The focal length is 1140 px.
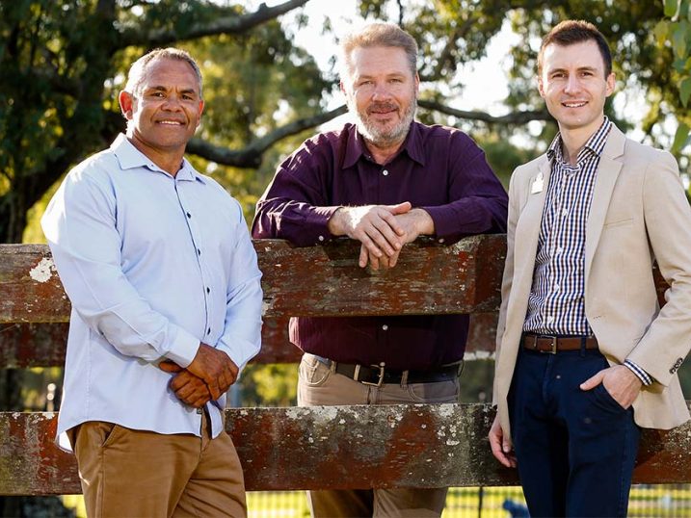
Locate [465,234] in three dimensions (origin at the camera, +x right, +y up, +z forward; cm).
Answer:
(38, 8, 357)

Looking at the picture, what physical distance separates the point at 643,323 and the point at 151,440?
1.39 metres

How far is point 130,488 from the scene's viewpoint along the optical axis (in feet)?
10.2

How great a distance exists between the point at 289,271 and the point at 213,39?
10.9m

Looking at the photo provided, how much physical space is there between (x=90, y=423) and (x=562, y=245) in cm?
141

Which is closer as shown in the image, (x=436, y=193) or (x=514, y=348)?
(x=514, y=348)

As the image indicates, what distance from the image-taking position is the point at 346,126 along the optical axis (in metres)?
4.05

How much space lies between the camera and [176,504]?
3259 mm

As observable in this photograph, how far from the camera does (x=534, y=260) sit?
10.7ft

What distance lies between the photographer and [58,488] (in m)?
3.55

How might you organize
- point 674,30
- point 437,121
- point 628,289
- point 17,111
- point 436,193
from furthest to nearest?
point 437,121 > point 17,111 > point 674,30 > point 436,193 > point 628,289

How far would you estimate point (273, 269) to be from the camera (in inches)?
141

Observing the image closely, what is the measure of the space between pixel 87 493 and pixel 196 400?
1.29 ft

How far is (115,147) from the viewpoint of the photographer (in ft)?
11.0

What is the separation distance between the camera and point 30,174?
11.1 m

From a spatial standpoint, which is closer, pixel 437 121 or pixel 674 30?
pixel 674 30

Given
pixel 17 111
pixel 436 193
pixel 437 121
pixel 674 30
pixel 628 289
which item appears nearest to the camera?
pixel 628 289

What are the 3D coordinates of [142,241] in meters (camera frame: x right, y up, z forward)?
(-0.57, 0.05, 3.20)

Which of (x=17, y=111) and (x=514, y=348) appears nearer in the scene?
(x=514, y=348)

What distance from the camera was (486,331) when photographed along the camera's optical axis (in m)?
6.18

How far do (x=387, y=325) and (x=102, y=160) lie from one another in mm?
1125

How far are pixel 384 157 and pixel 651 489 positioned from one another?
62.8 feet

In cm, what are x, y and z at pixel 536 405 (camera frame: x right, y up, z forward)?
(54, -41, 318)
